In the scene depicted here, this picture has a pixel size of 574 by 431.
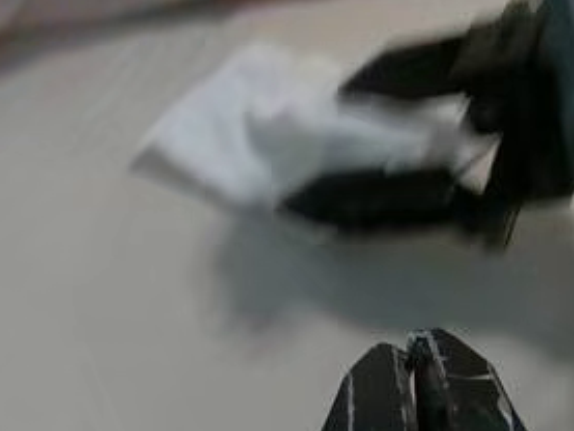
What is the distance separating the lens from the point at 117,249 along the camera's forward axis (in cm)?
33.3

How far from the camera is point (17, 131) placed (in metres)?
0.38

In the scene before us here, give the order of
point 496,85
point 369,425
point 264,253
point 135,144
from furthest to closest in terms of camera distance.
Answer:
point 135,144 → point 264,253 → point 496,85 → point 369,425

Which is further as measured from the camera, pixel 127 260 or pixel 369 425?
pixel 127 260

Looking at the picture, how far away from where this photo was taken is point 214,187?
0.34 meters

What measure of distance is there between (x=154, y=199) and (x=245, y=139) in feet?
0.15

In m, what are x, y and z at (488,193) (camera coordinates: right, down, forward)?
(0.069, -0.007, 0.289)

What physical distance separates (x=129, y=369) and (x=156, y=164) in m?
0.10

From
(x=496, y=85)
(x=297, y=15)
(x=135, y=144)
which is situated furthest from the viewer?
(x=297, y=15)

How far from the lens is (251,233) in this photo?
1.098 feet

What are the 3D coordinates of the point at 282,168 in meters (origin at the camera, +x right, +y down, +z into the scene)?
(-0.001, -0.019, 0.347)

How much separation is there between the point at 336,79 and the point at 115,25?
11.6 centimetres

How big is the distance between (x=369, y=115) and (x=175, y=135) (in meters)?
0.08

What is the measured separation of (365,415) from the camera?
0.269ft

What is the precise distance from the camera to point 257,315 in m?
0.31

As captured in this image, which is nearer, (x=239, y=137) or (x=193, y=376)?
(x=193, y=376)

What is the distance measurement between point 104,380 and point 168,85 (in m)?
0.15

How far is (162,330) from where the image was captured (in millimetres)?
306

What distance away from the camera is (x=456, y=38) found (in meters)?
0.32

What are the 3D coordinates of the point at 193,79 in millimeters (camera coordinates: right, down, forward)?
(-42, -62, 396)

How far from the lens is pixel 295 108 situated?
364 mm

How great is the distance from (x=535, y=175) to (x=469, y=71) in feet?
0.14
